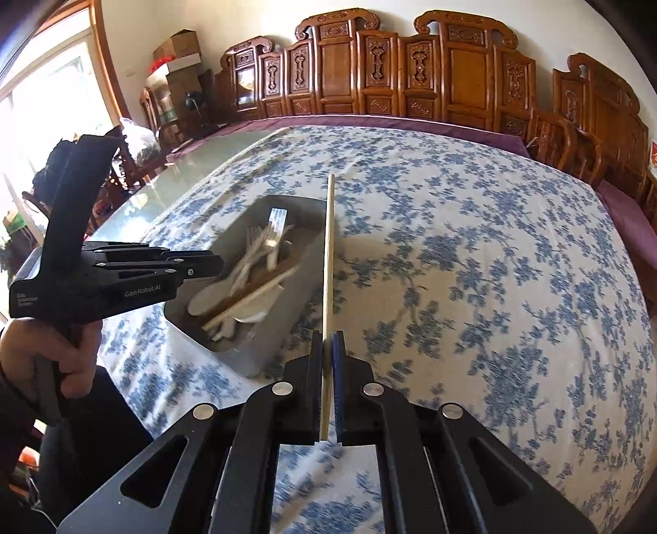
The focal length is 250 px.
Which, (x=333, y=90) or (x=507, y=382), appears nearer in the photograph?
(x=507, y=382)

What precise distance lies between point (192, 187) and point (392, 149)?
1.597 feet

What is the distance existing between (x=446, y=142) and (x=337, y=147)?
0.274 metres

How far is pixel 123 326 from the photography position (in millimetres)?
282

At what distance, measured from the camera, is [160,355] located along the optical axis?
0.799 feet

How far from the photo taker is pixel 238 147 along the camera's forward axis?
0.689 meters

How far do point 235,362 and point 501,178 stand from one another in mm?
538

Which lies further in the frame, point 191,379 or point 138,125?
point 138,125

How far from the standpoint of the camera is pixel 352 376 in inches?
3.54

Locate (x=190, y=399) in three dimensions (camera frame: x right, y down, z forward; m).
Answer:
(-0.137, 0.123, 0.207)

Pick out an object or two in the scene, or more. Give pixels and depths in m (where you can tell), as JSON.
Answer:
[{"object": "tablecloth", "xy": [492, 267], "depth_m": 0.258}, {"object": "glass-topped table", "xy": [197, 164]}, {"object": "tray", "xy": [287, 321], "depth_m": 0.236}, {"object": "pale chopstick", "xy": [328, 255]}]

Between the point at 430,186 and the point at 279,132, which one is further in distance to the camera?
the point at 279,132

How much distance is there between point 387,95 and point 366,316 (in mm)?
1281

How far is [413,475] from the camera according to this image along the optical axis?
4.3cm

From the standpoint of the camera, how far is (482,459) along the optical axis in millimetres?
48

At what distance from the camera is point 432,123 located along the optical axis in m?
0.934

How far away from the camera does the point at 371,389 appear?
7.9 centimetres

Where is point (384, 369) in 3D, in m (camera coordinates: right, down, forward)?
(0.051, 0.081, 0.208)
